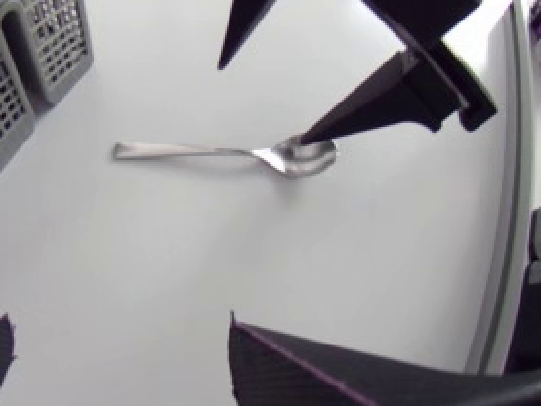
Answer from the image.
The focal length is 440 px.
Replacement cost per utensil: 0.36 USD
**depth from camera for the spoon at (221,153)
No need to be exact. Write numbers in words.**
Twenty-six centimetres.

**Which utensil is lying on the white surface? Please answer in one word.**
Spoon

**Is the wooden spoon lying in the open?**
The spoon is lying in the open, but it appears to be made of metal rather than wood.

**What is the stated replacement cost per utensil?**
The stated replacement cost per utensil is 0.36 USD.

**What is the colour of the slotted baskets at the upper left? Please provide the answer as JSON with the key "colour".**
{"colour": "grey"}

